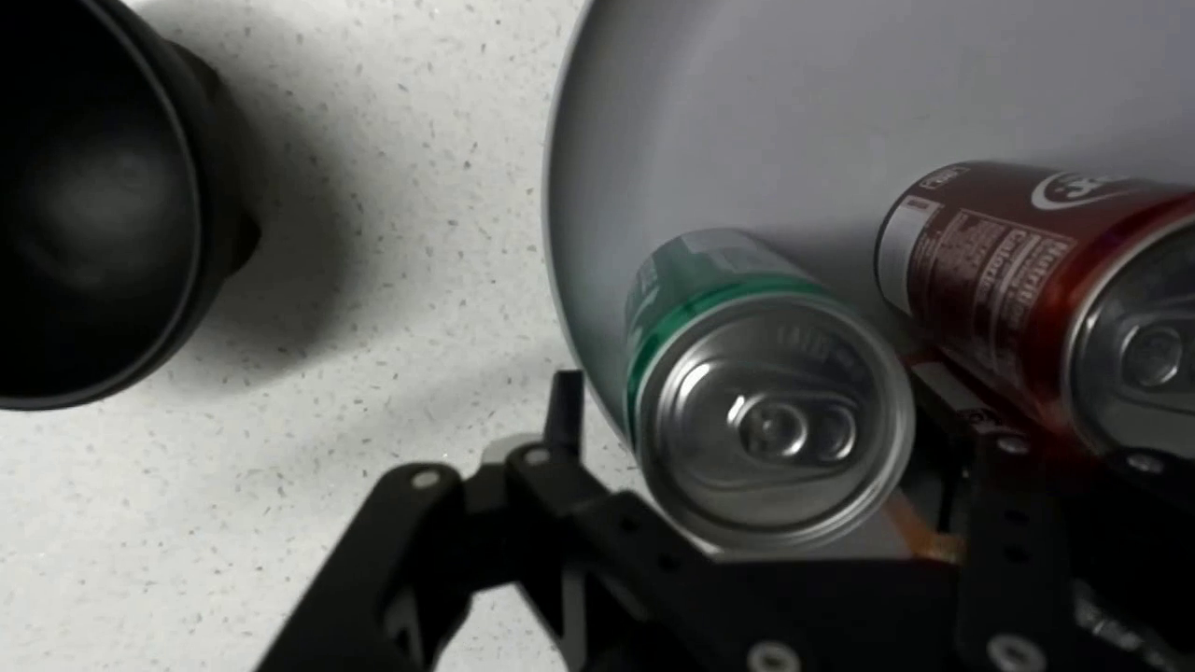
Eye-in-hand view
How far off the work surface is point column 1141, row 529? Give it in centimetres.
13.2 centimetres
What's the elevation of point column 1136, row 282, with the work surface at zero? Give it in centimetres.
10.8 centimetres
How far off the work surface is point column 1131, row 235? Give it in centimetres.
10.6 centimetres
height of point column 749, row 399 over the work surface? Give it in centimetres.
10.4 centimetres
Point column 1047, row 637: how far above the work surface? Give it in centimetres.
16.9 centimetres
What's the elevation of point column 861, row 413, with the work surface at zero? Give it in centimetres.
10.2 centimetres
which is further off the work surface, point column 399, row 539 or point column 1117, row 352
point column 399, row 539
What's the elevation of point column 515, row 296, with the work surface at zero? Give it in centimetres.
0.0 centimetres
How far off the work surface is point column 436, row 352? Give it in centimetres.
0.0 centimetres
